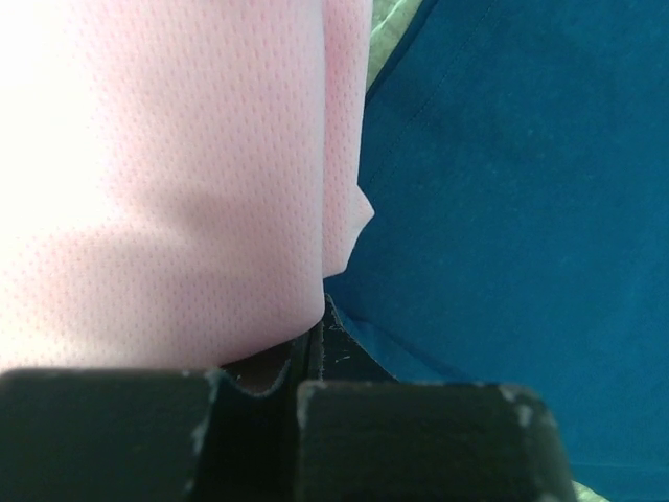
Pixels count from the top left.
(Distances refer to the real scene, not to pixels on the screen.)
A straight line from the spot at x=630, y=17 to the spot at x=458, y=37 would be 0.078 m long.
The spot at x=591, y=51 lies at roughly 0.174 m from the camera.
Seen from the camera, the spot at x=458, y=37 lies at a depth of 0.162 m.
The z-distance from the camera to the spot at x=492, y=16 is 0.161 m.
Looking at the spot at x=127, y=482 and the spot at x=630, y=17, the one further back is the spot at x=630, y=17.
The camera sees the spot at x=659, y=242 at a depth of 0.219 m.
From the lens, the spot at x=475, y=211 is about 0.192 m away.
